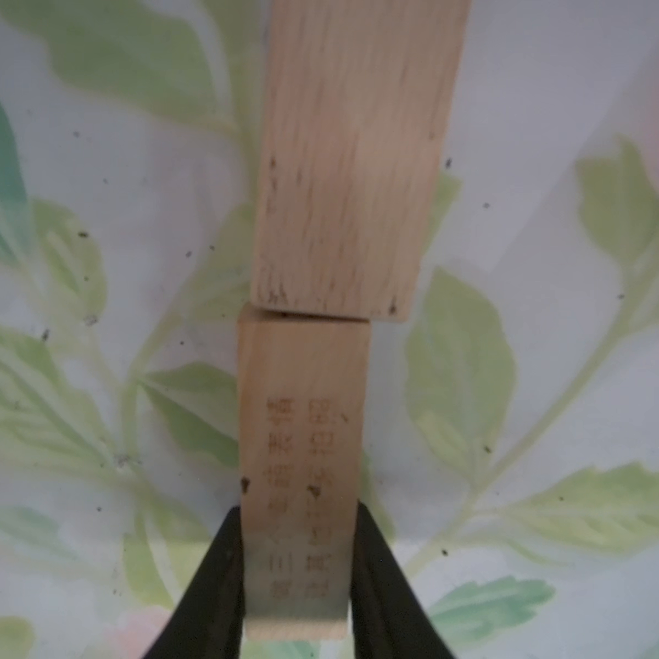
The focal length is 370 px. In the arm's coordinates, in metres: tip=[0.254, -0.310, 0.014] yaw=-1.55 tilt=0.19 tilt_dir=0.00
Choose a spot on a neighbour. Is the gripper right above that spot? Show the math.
Neighbour: pixel (350, 160)
Spot straight below the gripper: (301, 527)
Gap right in the picture ≈ 0.008 m
Gap up in the picture ≈ 0.081 m
Picture right, in the arm's axes = (cos(yaw), sin(yaw)) = (cos(-1.55), sin(-1.55)) = (0.021, -1.000)
Picture up, in the arm's axes = (-sin(yaw), cos(yaw)) = (1.000, 0.021)
Move = gap right · picture right + gap up · picture up = 0.008 · (0.021, -1.000) + 0.081 · (1.000, 0.021) = (0.081, -0.006) m
Goal = tip + move = (0.254, -0.310) + (0.081, -0.006) = (0.335, -0.316) m
Distance to move = √(0.081² + (-0.006)²) = 0.081 m
Lined up (within 0.02 m)? 0.081 ≥ 0.02, so no
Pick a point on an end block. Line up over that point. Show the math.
End block: pixel (302, 434)
Spot straight below the gripper: (301, 527)
Gap right in the picture ≈ 0.000 m
Gap up in the picture ≈ 0.034 m
Picture right, in the arm's axes = (cos(yaw), sin(yaw)) = (cos(-1.55), sin(-1.55)) = (0.021, -1.000)
Picture up, in the arm's axes = (-sin(yaw), cos(yaw)) = (1.000, 0.021)
Move = gap right · picture right + gap up · picture up = 0.000 · (0.021, -1.000) + 0.034 · (1.000, 0.021) = (0.034, 0.001) m
Goal = tip + move = (0.254, -0.310) + (0.034, 0.001) = (0.288, -0.309) m
Distance to move = √(0.034² + 0.001²) = 0.034 m
Lined up before the move (within 0.02 m)? 0.034 ≥ 0.02, so no
